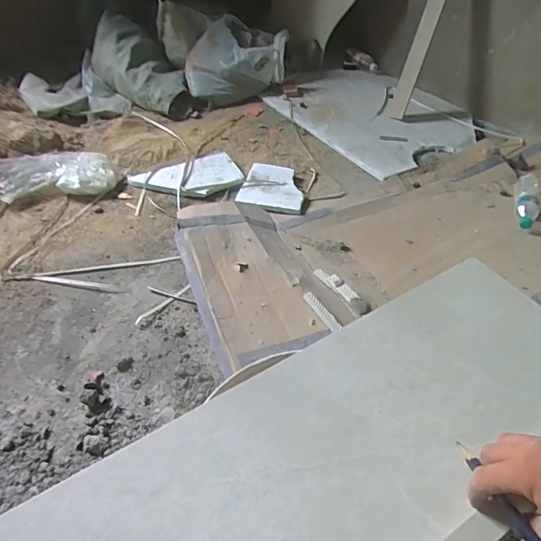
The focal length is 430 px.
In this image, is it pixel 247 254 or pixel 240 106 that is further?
pixel 240 106

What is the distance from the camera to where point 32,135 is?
1304 mm

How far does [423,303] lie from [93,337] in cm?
73.3

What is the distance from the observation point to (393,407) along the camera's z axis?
1.535 ft

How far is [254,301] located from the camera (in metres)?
0.973

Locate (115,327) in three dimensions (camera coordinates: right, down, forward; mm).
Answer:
(-360, 133, 998)

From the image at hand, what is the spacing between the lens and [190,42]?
1.736m

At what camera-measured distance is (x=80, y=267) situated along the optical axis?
1116mm

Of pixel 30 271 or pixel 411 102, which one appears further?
pixel 411 102

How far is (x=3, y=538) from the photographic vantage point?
1.278 feet

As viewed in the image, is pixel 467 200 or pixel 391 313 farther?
pixel 467 200

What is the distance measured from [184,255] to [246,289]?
0.176m

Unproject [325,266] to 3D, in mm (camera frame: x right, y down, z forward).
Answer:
(145, -10, 1126)

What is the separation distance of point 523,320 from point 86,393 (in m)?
0.794

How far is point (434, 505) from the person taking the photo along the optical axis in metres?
0.401

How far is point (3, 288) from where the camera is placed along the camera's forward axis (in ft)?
3.410

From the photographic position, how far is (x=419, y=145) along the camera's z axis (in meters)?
1.521

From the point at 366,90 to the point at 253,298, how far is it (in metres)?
1.229

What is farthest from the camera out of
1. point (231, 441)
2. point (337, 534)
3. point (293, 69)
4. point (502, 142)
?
point (293, 69)

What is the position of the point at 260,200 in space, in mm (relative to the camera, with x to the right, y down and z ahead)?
(-28, -209, 1275)

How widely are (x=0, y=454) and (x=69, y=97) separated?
128.2cm

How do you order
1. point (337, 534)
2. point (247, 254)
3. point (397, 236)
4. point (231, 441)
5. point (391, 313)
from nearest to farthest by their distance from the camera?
1. point (337, 534)
2. point (231, 441)
3. point (391, 313)
4. point (247, 254)
5. point (397, 236)

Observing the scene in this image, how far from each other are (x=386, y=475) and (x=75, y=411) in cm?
67.6
